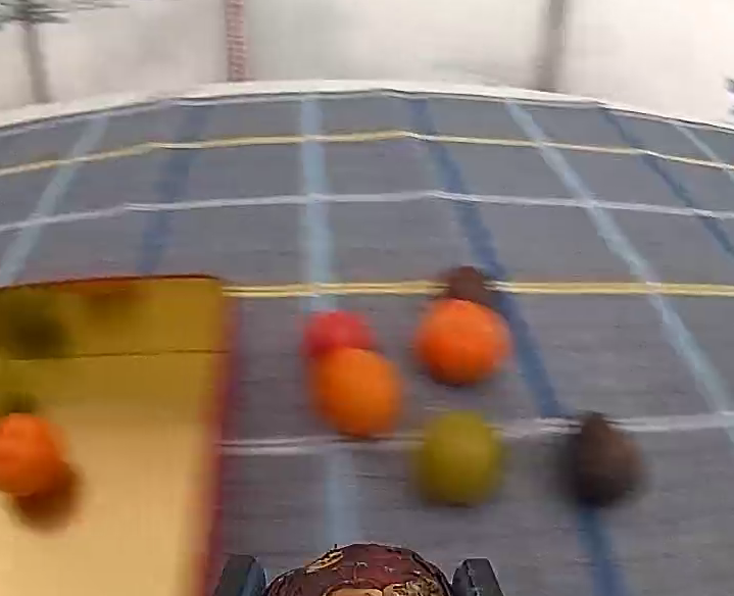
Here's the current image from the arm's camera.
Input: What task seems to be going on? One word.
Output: Sorting
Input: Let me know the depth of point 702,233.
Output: 0.445 meters
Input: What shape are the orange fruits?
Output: round, like balls
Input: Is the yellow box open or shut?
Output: The yellow box is open.
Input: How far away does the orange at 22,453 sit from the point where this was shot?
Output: 0.224 meters
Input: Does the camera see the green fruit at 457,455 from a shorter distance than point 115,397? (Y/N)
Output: Y
